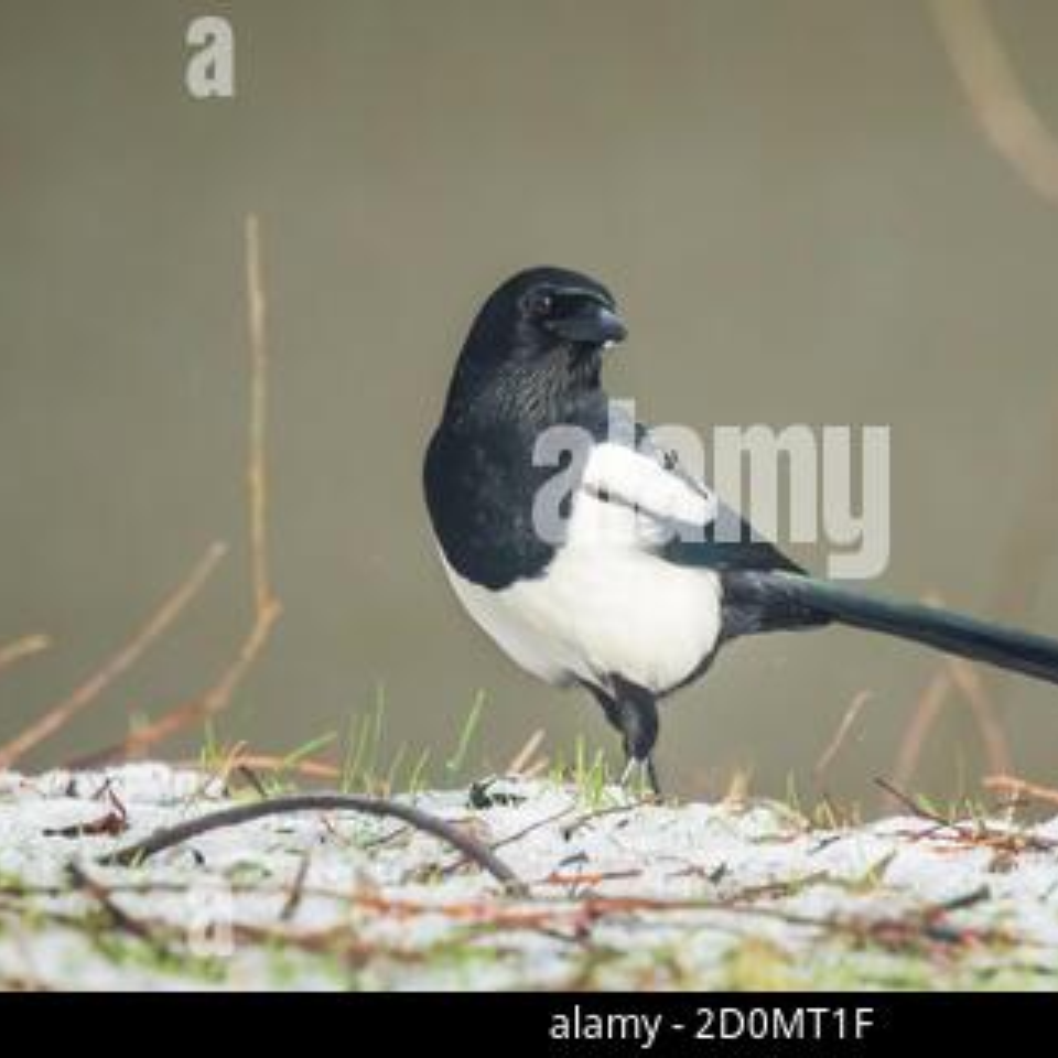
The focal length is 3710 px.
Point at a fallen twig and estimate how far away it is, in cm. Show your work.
Pixel: (322, 808)
Endpoints: (110, 854), (524, 884)
Size in pixels = sqrt((524 - 110)^2 + (884 - 854)^2) = 415 px
Physical size: about 16.7 cm
Distance from the camera = focal length * physical size / size in pixels = 3710 * 16.7 / 415 = 149.3 cm
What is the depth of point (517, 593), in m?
2.040
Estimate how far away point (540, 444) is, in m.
2.079
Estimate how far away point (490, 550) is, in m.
2.038
